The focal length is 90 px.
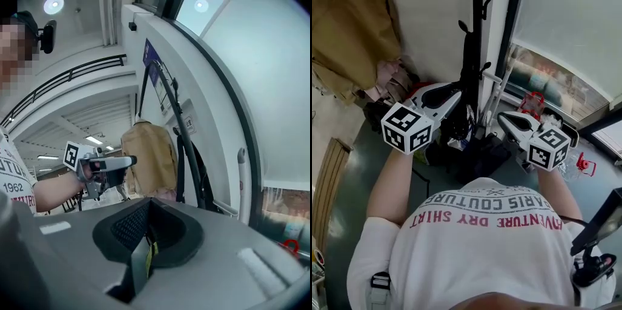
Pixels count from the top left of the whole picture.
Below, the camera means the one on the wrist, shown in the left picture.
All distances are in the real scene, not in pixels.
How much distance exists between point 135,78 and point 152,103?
100.0cm

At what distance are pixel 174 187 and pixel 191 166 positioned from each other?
69.6cm

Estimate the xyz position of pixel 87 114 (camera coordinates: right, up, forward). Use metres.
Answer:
(-1.951, 1.162, 2.156)

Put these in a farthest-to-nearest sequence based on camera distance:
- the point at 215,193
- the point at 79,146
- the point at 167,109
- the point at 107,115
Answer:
the point at 107,115 → the point at 167,109 → the point at 215,193 → the point at 79,146

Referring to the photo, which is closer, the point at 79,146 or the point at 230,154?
the point at 79,146

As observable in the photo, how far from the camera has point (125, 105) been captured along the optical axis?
8.162 feet

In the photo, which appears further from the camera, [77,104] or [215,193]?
[77,104]

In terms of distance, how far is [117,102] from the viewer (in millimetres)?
2215

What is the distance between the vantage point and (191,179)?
76.8 cm

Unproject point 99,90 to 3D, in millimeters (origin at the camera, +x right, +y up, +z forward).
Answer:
(-1025, 1206, 1321)

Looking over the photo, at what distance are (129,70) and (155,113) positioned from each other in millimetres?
1252

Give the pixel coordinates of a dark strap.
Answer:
(140,261)

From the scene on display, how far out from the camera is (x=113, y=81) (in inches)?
54.26

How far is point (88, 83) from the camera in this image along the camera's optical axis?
1235 millimetres

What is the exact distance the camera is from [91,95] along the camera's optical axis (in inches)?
51.71

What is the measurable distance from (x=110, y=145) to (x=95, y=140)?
196.6 centimetres

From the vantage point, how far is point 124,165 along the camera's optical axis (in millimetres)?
209

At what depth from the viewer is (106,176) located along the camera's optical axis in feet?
0.803
